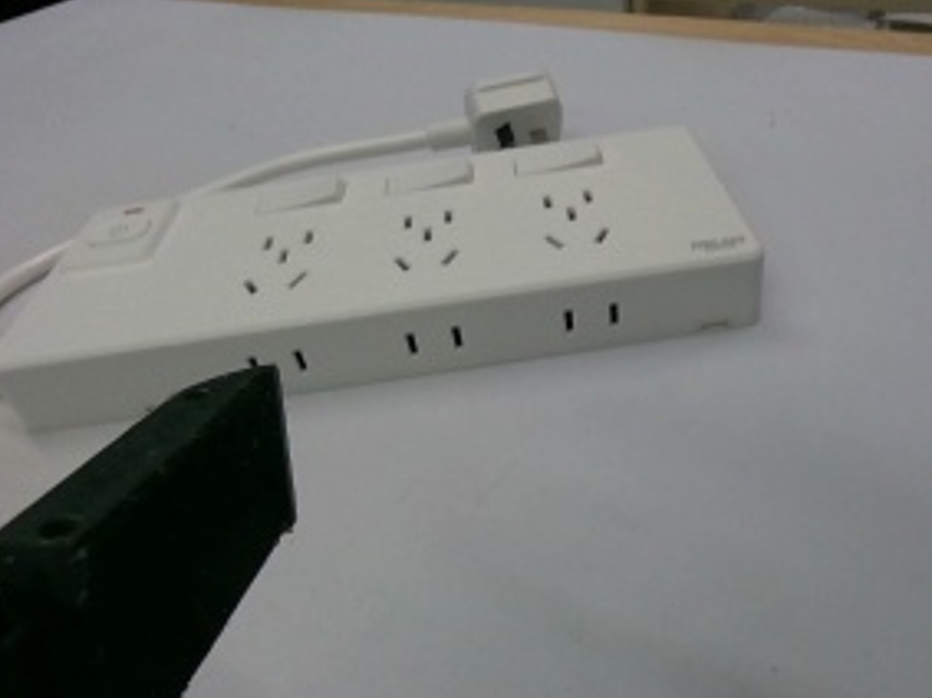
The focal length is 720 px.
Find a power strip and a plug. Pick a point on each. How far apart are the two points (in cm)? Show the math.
Power strip: pixel (383, 271), depth ~ 20.3 cm
Plug: pixel (512, 103), depth ~ 27.1 cm
Difference across the image ~ 7.7 cm
Depth difference = 27.1 - 20.3 = 6.8 cm
Total distance = sqrt(difference across the image**2 + depth difference**2) = sqrt(7.7**2 + 6.8**2) = 10.3 cm
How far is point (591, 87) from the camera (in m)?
0.354
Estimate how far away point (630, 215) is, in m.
0.213
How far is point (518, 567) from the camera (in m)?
0.154
